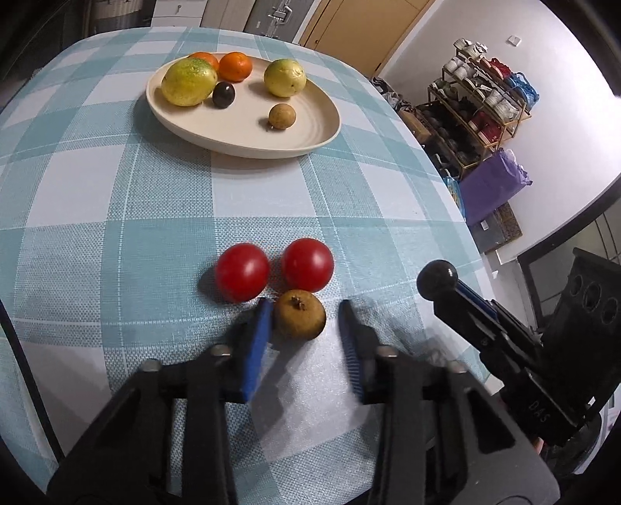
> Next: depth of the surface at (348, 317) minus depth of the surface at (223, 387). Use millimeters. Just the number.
36
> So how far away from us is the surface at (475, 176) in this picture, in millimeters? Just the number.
1263
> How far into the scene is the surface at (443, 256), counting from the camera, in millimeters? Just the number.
252
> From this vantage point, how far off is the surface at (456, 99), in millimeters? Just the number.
1310
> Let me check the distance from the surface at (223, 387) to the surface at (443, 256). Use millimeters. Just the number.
271
